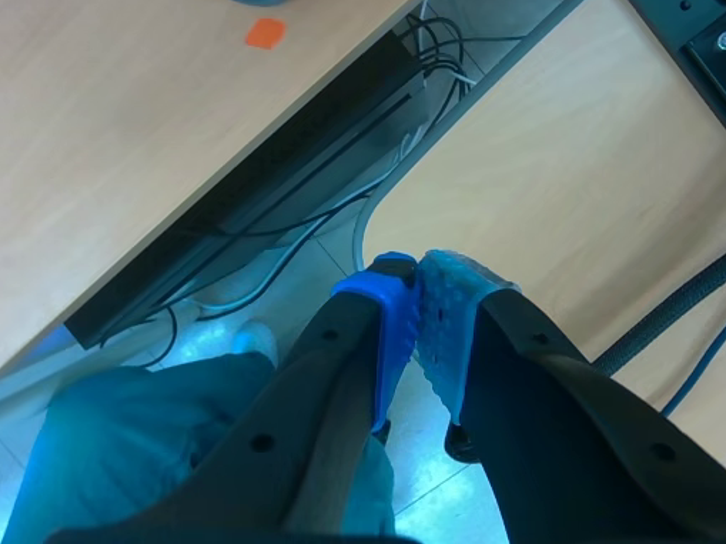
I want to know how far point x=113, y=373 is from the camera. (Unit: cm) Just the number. 77.8
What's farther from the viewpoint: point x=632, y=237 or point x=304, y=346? point x=632, y=237
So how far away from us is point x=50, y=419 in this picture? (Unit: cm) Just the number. 69.2
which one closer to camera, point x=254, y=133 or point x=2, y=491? point x=254, y=133
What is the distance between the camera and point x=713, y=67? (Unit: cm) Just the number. 31.5
